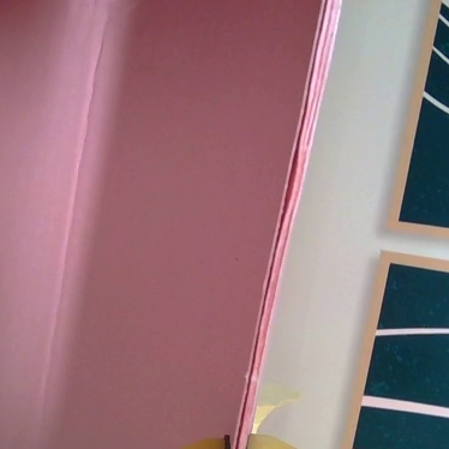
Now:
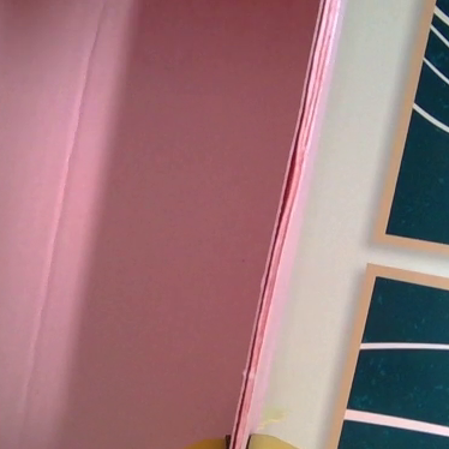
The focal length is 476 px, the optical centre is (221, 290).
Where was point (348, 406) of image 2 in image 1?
[365, 392]
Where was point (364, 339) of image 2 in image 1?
[379, 325]
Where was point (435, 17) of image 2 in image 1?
[443, 6]
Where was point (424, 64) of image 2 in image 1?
[433, 52]
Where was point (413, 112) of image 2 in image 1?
[423, 100]
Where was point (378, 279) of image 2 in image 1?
[392, 265]
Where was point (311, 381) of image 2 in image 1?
[328, 368]
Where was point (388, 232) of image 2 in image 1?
[401, 219]
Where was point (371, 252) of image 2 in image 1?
[385, 239]
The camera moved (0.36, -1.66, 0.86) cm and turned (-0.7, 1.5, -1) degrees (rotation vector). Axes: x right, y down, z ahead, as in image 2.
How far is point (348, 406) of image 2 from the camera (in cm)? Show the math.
Same point in image 1: (365, 392)
Lens distortion: small
Without the rotation = (365, 392) rotated by (0.7, -1.5, 1) degrees = (349, 388)
Parallax in y = 388 - 406 = -18 px
Pixels from centre = 388 - 290 = 98 px
Depth = (focal length * move down - pixels from centre * move ahead) / parallax = (476 * (-1.66) - 98 * 0.86) / (-18) = (-790.16 - 84.28) / (-18) = -874.44 / (-18) = 48.6 cm
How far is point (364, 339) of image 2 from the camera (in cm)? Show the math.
Same point in image 1: (379, 325)
Lens distortion: small
Without the rotation = (379, 325) rotated by (0.7, -1.5, 1) degrees = (365, 322)
Parallax in y = 322 - 339 = -17 px
Pixels from centre = 322 - 290 = 32 px
Depth = (focal length * move down - pixels from centre * move ahead) / parallax = (476 * (-1.66) - 32 * 0.86) / (-17) = (-790.16 - 27.52) / (-17) = -817.68 / (-17) = 48.1 cm
